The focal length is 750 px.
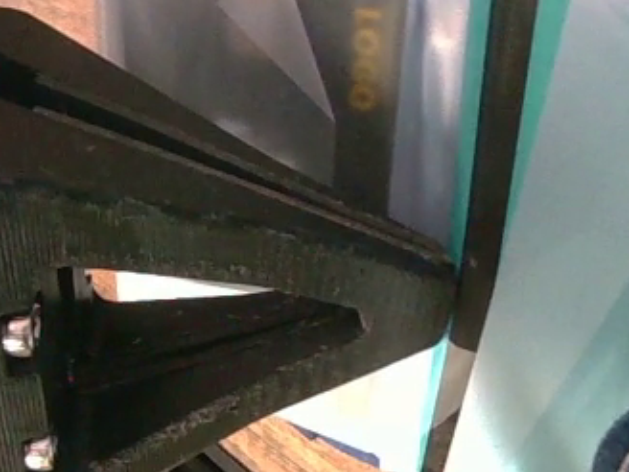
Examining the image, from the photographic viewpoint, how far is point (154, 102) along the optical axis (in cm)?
11.2

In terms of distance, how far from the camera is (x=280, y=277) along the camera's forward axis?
10.4 cm

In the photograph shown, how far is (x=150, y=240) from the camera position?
9.1 centimetres

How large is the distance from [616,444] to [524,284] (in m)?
0.032

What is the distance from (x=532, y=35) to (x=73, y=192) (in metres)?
0.056

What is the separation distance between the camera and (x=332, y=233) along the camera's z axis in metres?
0.106

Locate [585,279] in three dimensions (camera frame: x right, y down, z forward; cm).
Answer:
(3.3, 0.5, 8.9)

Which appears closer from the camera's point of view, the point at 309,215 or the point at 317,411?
the point at 309,215

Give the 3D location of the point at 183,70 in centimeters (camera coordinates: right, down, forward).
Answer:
(-2.3, -2.9, 13.7)

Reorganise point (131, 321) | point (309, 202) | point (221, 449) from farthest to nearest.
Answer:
point (221, 449)
point (131, 321)
point (309, 202)

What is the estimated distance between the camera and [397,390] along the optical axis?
0.430 feet

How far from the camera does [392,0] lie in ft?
0.359

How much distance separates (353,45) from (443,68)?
18 millimetres

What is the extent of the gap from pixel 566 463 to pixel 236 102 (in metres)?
0.081

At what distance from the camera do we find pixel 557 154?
0.296 ft

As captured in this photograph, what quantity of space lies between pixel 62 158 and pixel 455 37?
0.052 metres

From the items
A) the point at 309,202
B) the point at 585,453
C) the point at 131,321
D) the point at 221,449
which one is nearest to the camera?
the point at 585,453

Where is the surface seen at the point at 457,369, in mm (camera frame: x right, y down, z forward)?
(23, 21, 118)

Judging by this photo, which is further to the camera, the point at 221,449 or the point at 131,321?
the point at 221,449

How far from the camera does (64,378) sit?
0.369ft

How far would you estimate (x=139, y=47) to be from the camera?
0.140 meters

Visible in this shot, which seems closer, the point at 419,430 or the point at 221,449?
the point at 419,430
